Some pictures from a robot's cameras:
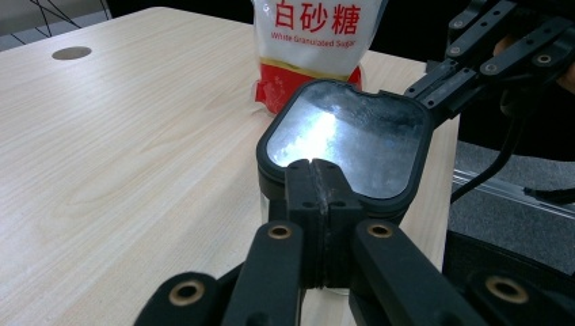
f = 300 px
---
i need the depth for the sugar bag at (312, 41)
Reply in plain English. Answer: The camera is 24.4cm from the sugar bag at (312, 41).
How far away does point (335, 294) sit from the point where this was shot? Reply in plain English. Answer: Its depth is about 18.0cm.
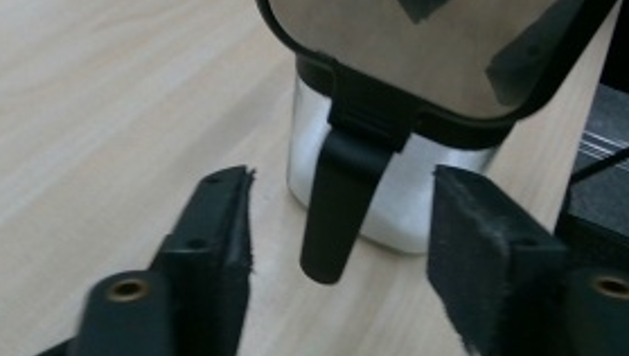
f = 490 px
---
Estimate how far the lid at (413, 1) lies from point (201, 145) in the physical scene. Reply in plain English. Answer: approx 14.4cm
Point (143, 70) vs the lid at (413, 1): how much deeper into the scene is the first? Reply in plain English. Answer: 15.0cm more distance.
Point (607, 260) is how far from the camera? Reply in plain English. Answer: It's 40.3cm away.
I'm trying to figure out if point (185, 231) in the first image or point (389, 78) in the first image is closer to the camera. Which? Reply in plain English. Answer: Looks like point (185, 231) in the first image.
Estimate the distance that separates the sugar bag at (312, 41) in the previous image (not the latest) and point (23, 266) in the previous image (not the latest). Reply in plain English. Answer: My estimate is 25.7cm.
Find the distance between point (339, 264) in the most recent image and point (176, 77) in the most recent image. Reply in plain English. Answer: Around 14.7cm, point to point.
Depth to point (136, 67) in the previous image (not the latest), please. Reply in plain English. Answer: It's 39.3cm away.
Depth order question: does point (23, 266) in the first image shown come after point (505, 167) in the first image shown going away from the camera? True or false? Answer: False
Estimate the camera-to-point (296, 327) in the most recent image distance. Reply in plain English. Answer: It's about 17.7cm away.
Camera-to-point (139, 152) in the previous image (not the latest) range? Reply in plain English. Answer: It's about 26.7cm away.
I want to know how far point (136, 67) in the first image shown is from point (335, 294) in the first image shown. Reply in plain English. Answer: I get 37.9cm.
